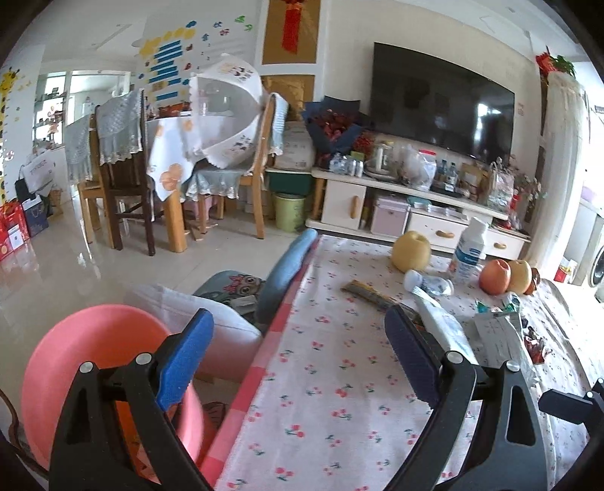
Q: distance between the surface at [330, 142] and the TV stand at pixel [430, 228]? Use a full sentence. -> The straight-line distance between the surface at [330, 142] and the TV stand at pixel [430, 228] is 82.9 centimetres.
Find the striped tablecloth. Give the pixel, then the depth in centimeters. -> I can't spot any striped tablecloth.
Give a pixel on a cherry-print cloth, and its distance along the optical axis in centimeters. -> [339, 377], 21.4 centimetres
What's the camera depth reading for the surface at [188, 237]? Use a full sentence. -> Along the camera's viewing axis, the surface at [188, 237] is 143.9 centimetres out.
